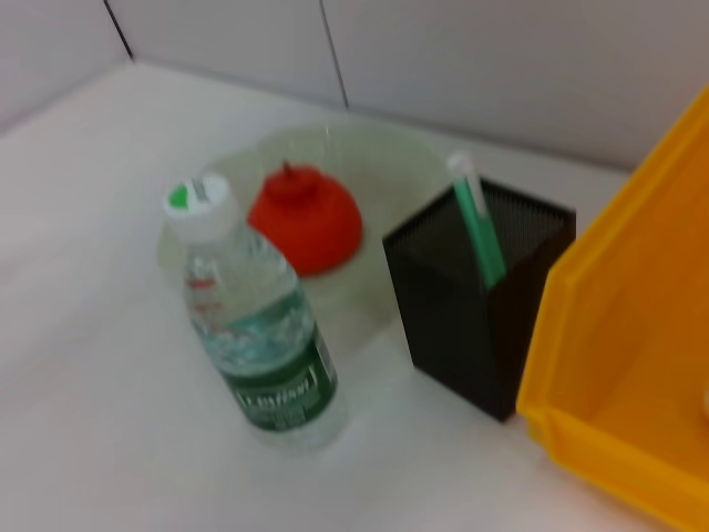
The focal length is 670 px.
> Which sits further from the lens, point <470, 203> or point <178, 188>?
point <470, 203>
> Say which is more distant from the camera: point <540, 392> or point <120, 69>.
point <120, 69>
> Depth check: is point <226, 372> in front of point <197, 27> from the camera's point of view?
yes
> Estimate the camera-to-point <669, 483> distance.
279 mm
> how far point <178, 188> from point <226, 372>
101 mm
